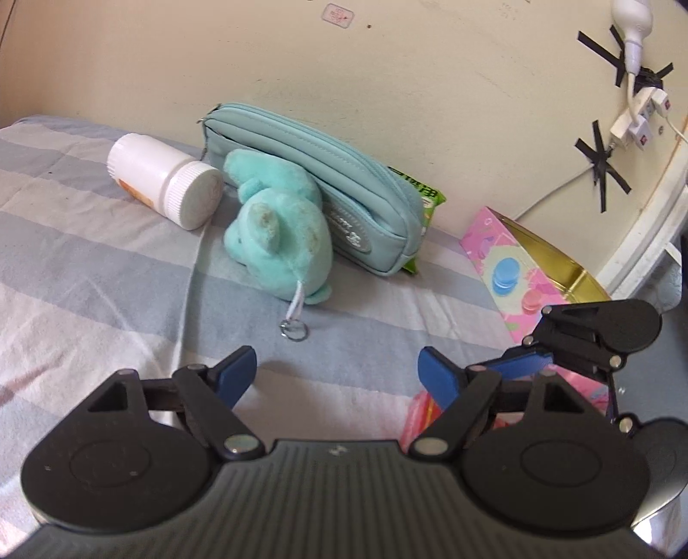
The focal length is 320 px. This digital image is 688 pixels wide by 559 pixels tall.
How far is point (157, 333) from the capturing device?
5.56 inches

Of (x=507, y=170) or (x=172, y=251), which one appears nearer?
(x=172, y=251)

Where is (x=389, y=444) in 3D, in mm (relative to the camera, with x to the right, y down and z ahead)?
(11, 35, 60)

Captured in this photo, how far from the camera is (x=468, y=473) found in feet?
0.162

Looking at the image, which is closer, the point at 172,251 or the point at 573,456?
the point at 573,456

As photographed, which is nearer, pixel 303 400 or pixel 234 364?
pixel 234 364

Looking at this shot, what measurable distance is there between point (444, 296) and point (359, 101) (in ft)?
0.767

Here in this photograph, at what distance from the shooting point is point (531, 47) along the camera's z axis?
0.274 m

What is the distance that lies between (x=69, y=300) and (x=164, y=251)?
7.3 cm

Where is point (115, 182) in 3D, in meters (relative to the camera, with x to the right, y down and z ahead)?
(-0.187, -0.081, 0.217)

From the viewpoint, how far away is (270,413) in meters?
0.137

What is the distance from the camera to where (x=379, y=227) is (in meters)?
0.206

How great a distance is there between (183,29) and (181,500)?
1.316ft

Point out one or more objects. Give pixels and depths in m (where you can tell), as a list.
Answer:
- teal zip pouch [318, 181]: 0.215 m
- open pink tin [525, 275]: 0.288 m
- teal plush toy [280, 245]: 0.159 m
- white bottle [166, 181]: 0.186 m
- wall [502, 107]: 0.332 m
- key ring [293, 331]

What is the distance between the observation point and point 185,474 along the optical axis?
4.7cm

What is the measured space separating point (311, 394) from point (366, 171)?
135 millimetres

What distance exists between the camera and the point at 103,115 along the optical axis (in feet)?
0.948

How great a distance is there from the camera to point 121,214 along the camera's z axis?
192mm
